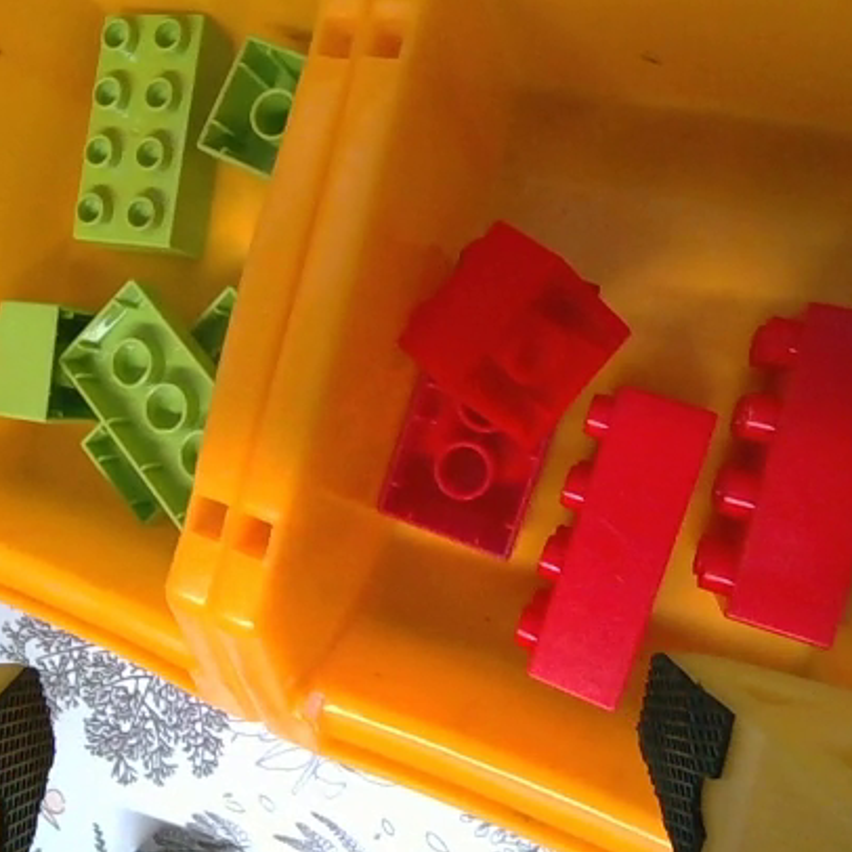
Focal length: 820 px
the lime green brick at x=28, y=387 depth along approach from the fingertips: 13 cm.
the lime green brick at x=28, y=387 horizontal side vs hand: Left.
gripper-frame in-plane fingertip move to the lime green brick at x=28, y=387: Left: 8 cm, down: 2 cm.
